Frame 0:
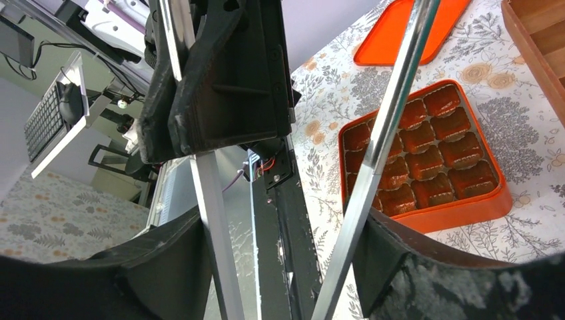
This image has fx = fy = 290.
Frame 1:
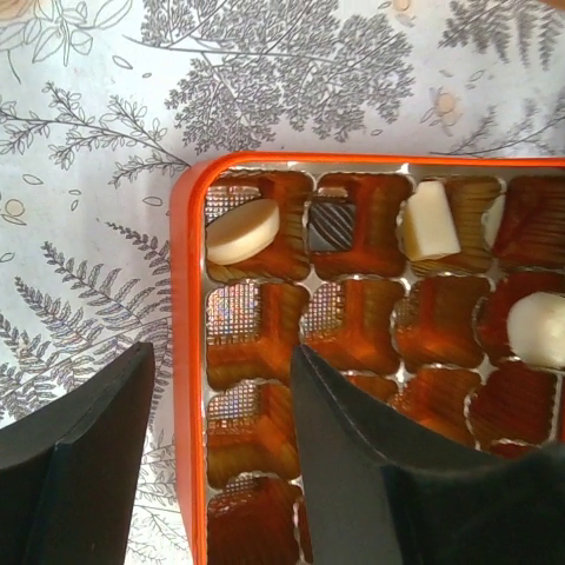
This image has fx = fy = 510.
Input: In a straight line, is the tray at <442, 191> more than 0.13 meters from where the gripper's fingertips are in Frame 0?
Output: yes
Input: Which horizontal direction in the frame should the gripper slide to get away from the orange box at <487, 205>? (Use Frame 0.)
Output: left
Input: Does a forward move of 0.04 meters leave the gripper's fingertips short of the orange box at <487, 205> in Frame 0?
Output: yes
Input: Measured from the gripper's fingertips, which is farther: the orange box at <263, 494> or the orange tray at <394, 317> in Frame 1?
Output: the orange box
